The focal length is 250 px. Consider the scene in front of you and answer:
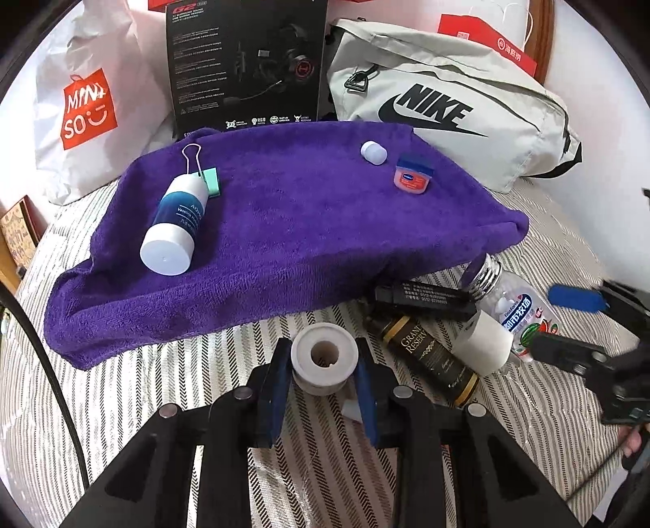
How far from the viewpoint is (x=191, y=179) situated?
16.0cm

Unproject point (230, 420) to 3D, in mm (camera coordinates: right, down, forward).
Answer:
(-28, 42, 64)

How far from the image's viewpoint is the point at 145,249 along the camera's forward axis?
124mm

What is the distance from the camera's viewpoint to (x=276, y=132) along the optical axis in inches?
9.29

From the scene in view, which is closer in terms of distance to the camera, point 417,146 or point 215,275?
point 215,275

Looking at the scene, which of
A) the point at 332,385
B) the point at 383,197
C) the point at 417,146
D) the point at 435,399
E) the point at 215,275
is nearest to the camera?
the point at 332,385

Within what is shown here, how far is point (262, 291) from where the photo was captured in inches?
4.65

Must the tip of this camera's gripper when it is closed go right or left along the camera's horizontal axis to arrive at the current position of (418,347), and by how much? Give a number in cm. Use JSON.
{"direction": "right", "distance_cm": 5.3}

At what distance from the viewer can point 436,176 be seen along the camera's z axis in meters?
0.231

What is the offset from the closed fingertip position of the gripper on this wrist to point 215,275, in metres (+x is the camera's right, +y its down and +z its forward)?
(-0.068, -0.039, 0.020)

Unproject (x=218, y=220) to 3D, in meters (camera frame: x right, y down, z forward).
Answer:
(-0.081, -0.048, 0.181)

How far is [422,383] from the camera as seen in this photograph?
12.2 cm

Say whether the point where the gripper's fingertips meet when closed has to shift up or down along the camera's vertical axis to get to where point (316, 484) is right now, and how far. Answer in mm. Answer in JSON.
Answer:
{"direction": "down", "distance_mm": 60}

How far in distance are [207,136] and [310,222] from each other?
16.4 cm

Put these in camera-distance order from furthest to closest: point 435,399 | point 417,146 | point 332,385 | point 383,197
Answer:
point 417,146 > point 383,197 > point 435,399 > point 332,385

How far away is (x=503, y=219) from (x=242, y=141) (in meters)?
0.268

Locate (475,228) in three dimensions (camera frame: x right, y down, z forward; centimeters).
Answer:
(10.7, -3.7, 14.7)

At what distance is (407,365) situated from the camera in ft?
0.422

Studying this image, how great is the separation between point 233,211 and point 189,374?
0.130 meters

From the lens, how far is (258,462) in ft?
0.307

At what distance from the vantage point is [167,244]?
127 millimetres

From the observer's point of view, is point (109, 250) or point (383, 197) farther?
point (383, 197)

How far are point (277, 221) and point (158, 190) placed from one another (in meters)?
0.139

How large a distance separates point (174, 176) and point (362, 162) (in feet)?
0.664

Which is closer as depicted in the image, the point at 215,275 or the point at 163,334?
the point at 163,334

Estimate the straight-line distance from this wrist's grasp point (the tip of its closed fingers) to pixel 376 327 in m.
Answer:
0.033

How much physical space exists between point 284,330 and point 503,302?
0.133 m
